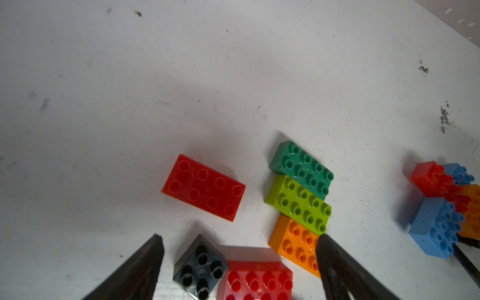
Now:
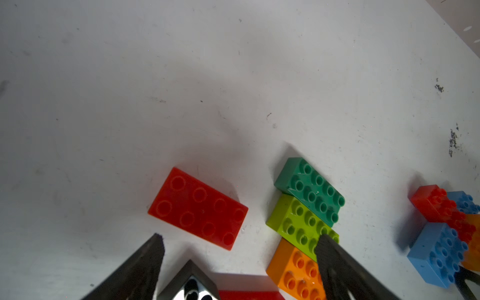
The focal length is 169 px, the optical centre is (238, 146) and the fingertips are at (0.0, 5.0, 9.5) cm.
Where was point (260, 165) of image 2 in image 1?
[254, 151]
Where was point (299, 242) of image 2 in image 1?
[293, 213]
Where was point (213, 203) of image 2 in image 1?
[214, 180]
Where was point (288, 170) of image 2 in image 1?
[280, 153]
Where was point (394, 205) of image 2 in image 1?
[388, 181]
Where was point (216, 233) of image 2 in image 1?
[219, 205]
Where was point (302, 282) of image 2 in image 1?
[300, 249]
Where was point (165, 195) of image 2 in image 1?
[174, 176]
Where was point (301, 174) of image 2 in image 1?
[291, 154]
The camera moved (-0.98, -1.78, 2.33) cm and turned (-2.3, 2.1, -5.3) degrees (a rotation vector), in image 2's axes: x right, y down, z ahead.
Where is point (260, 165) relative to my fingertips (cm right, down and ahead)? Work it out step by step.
Match in image 1: (254, 151)
Lens distortion: small
Corrected for the turn = (254, 151) rotated by (2.3, -2.1, 5.3) degrees = (248, 145)
Parallax in y = 145 - 165 = -20 px
Pixels from centre = 145 - 146 = -1 px
Depth = (focal length * move down - pixels from centre * move ahead) / parallax = (169 * (-1.78) - (-1) * 2.33) / (-20) = (-300.82 - (-2.33)) / (-20) = -298.49 / (-20) = 14.9 cm
Right of the camera = (x - centre x) * depth / focal length = (260 - 238) * 14.9 / 169 = 1.9 cm
Down from the camera = (y - centre y) * depth / focal length = (165 - 146) * 14.9 / 169 = 1.7 cm
Offset = (right, down, depth) - fingertips = (1.9, 1.7, 14.9) - (0.0, 5.0, 9.5) = (1.9, -3.3, 5.4) cm
Would closing now pinch that exact spot? no
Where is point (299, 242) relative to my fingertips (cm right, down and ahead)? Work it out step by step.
Match in image 1: (293, 213)
Lens distortion: small
Corrected for the turn = (293, 213) rotated by (2.3, -2.1, 5.3) degrees = (280, 209)
Parallax in y = 209 - 242 = -33 px
Pixels from centre = 209 - 146 = 63 px
Depth = (focal length * move down - pixels from centre * move ahead) / parallax = (169 * (-1.78) - 63 * 2.33) / (-33) = (-300.82 - 146.79) / (-33) = -447.61 / (-33) = 13.6 cm
Right of the camera ≈ 4.9 cm
Down from the camera ≈ 7.3 cm
Offset = (right, down, depth) - fingertips = (4.9, 7.3, 13.6) - (0.0, 5.0, 9.5) = (4.9, 2.3, 4.1) cm
Would closing now pinch that exact spot? no
